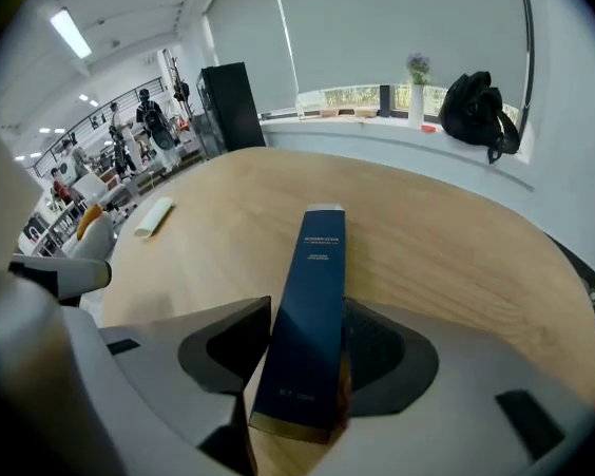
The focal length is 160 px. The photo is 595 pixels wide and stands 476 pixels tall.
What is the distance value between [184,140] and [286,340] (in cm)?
400.3

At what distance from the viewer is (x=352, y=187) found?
0.213m

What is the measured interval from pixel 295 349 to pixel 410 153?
42.52 inches

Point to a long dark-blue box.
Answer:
[318, 293]

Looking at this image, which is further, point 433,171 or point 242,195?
point 433,171

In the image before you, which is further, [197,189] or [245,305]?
[197,189]

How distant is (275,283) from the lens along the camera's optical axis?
135 mm

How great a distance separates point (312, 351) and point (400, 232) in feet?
0.437

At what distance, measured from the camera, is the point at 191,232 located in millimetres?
215

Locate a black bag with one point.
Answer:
(480, 109)

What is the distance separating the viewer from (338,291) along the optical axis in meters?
0.098

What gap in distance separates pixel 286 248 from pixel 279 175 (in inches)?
7.03

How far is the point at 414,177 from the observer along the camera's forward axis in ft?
0.667

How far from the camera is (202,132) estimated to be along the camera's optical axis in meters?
1.976

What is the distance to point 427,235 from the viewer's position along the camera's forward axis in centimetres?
13.1

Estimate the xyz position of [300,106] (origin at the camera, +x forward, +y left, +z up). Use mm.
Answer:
(1246, -11, 1264)

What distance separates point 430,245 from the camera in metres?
0.124

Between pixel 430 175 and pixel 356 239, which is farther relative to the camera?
pixel 430 175

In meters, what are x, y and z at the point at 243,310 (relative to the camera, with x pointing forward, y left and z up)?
(0.078, 0.028, -0.038)
